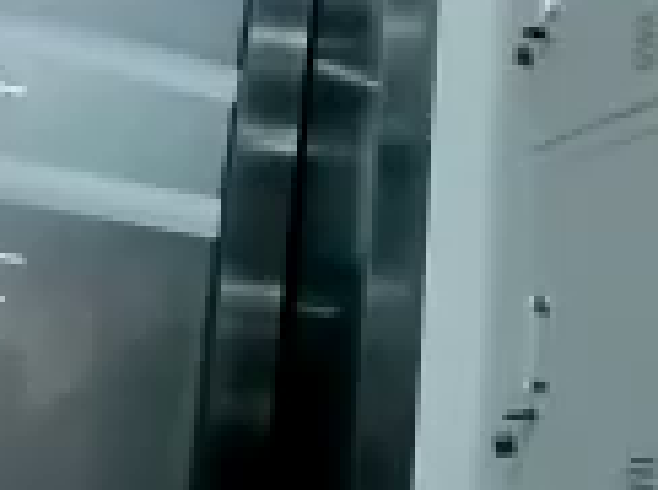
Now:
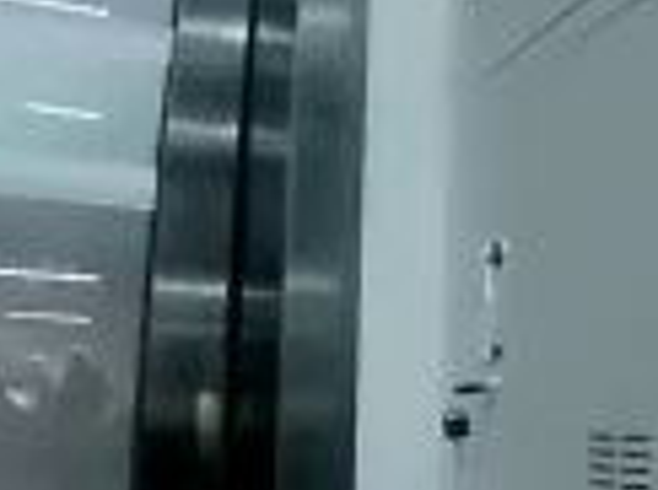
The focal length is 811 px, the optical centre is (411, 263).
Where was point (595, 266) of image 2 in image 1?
[637, 327]
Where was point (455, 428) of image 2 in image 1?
[503, 446]
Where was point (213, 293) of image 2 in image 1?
[270, 296]
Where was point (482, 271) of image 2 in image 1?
[527, 317]
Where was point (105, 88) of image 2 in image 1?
[171, 120]
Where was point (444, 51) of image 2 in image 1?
[496, 116]
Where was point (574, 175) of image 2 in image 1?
[619, 250]
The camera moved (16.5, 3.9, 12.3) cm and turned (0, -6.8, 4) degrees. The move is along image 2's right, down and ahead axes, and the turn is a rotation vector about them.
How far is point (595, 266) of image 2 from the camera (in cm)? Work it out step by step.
In image 1: (637, 327)
Lens distortion: small
With the camera's turn undone = (637, 327) rotated by (0, 6.8, -4) degrees = (749, 310)
Disparity in x = 749 − 595 = 154 px
Pixels from centre = 749 − 411 = 338 px
Depth = (focal length × move right − pixels from centre × move ahead) ÷ disparity = (811 × 16.5 − 338 × 12.3) ÷ 154 = (13381.5 − 4157.4) ÷ 154 = 9224.1 ÷ 154 = 59.9 cm
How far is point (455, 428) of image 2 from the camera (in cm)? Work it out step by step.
In image 1: (503, 446)
Lens distortion: small
With the camera's turn undone = (503, 446) rotated by (0, 6.8, -4) degrees = (615, 440)
Disparity in x = 615 − 455 = 160 px
Pixels from centre = 615 − 411 = 204 px
Depth = (focal length × move right − pixels from centre × move ahead) ÷ disparity = (811 × 16.5 − 204 × 12.3) ÷ 160 = (13381.5 − 2509.2) ÷ 160 = 10872.3 ÷ 160 = 68.0 cm
